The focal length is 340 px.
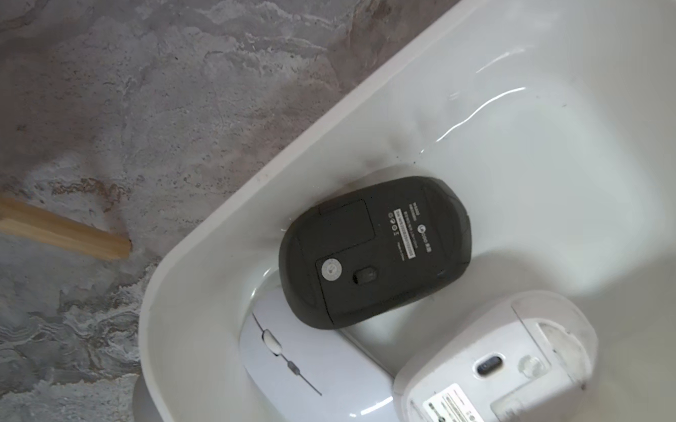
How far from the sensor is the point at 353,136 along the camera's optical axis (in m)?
0.151

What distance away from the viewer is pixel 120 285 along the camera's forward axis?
0.249 meters

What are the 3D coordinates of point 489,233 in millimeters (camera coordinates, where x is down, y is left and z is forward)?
(11, -79, 167)

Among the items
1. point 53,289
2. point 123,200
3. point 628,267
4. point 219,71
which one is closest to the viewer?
point 628,267

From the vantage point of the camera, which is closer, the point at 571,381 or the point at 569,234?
the point at 571,381

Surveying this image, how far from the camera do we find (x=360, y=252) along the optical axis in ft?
0.528

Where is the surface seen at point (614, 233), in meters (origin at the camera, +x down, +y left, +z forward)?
(0.010, -0.132, 0.148)

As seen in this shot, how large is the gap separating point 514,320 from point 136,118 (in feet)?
0.816

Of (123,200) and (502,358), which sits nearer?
(502,358)

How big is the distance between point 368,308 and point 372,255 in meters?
0.023

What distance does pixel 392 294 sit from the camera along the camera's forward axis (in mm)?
153

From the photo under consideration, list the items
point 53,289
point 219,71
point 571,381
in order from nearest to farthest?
point 571,381, point 219,71, point 53,289

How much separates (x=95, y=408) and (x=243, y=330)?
0.149 m

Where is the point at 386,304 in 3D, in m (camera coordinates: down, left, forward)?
(0.041, -0.023, 0.154)

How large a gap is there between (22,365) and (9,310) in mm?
41

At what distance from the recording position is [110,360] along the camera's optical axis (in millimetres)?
253

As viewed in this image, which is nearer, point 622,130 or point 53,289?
point 622,130

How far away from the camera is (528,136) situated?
0.531 feet

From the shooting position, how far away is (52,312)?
0.271m

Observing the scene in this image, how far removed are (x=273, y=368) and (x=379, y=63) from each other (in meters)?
0.165

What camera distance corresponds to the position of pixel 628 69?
0.123 m

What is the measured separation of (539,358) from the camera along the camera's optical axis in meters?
0.129

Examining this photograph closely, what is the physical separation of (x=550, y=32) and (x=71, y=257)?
317mm
